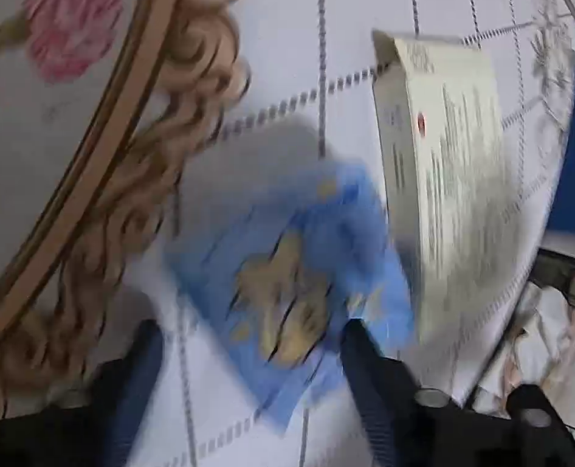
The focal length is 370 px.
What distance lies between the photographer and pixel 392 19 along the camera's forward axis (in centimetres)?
18.1

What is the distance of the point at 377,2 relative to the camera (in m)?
0.173

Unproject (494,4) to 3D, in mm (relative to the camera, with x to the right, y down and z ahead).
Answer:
(183, -192, 240)

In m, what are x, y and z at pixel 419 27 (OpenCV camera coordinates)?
(0.084, -0.125, 0.195)

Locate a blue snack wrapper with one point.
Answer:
[292,284]

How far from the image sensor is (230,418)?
18.0cm

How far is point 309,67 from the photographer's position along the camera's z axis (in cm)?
15.9

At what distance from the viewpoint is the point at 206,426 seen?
0.174m

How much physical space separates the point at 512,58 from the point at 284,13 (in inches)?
9.33

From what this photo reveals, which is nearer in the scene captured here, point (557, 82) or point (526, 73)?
point (526, 73)

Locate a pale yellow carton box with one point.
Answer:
(444, 180)

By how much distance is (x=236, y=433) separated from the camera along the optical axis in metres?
0.185

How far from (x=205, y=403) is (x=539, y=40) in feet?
1.432

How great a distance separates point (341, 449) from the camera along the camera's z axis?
9.08 inches

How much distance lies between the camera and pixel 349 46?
168 millimetres

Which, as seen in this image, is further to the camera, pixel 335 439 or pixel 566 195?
pixel 566 195

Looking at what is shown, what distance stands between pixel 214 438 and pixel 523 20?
1.398ft

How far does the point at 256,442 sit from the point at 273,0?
0.229 m
